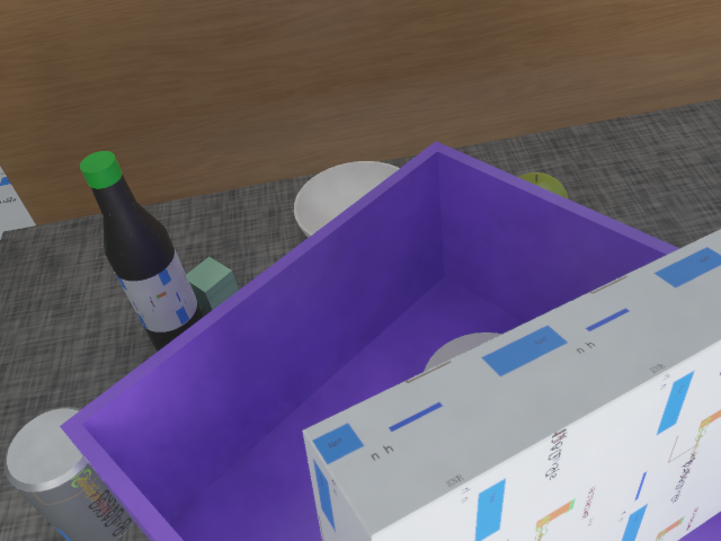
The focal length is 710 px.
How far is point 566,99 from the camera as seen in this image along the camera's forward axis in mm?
1028

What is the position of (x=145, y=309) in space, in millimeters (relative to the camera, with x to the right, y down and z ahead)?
(-209, 38, 689)

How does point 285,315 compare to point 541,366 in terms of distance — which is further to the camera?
point 285,315

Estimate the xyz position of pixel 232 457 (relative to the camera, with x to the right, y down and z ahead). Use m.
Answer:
(-0.114, 0.167, 0.633)

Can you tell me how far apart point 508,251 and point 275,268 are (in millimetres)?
228

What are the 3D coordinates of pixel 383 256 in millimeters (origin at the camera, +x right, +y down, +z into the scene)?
(22, -13, 664)

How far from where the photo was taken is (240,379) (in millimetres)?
590

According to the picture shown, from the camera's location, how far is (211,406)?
57.8cm

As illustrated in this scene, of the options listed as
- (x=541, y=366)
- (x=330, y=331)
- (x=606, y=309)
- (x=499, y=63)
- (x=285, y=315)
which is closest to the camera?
(x=541, y=366)

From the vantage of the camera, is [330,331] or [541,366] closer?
[541,366]

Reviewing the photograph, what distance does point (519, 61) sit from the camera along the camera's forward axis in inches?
38.35

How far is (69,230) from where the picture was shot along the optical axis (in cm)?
91.2

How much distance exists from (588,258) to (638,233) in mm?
54

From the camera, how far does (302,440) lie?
648mm

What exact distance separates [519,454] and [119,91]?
80.9 centimetres

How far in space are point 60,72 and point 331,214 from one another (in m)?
0.393

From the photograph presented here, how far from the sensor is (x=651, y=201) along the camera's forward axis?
0.815 m

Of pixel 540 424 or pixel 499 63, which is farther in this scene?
pixel 499 63

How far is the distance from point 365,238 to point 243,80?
1.353ft

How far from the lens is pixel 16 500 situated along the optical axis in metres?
0.644

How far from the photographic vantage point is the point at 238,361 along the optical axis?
1.895 feet

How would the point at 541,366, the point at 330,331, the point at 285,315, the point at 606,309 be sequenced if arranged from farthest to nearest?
1. the point at 330,331
2. the point at 285,315
3. the point at 606,309
4. the point at 541,366

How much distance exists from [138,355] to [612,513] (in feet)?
1.739
